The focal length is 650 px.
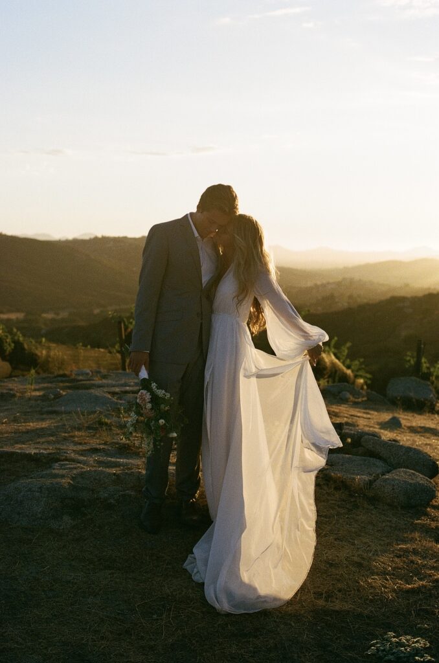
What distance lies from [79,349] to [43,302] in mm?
42579

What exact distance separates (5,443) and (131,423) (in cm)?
280

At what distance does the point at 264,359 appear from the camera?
4402 millimetres

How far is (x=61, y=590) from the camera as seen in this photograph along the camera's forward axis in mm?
3721

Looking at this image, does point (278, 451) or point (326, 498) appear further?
point (326, 498)

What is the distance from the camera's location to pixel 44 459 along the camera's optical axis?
5.61 metres

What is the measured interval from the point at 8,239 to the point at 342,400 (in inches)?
2582

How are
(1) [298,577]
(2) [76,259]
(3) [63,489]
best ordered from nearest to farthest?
(1) [298,577]
(3) [63,489]
(2) [76,259]

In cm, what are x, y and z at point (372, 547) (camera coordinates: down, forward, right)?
(151, 453, 107)

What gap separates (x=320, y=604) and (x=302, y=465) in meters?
0.89

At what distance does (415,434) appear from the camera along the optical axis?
905 centimetres

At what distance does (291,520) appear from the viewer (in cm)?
419

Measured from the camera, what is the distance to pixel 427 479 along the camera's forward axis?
568 cm

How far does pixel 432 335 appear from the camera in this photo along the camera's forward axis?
30.8 m

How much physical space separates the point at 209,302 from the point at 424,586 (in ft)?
7.31

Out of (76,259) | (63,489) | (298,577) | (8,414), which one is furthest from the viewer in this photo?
(76,259)

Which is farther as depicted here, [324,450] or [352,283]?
[352,283]

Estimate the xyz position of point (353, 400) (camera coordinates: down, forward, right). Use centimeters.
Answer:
(124, 1162, 239)

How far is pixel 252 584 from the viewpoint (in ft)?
12.0

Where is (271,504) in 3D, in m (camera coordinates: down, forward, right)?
(1.06, 3.98, 0.32)

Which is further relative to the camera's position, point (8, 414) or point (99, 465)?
point (8, 414)

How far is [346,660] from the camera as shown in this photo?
3.20 m

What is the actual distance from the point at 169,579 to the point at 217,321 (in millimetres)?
1625
